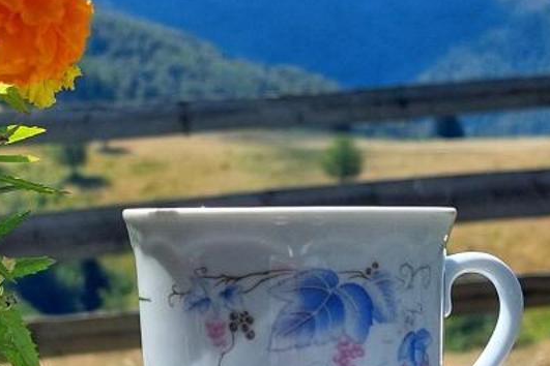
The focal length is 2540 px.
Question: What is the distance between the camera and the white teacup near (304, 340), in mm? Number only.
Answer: 629

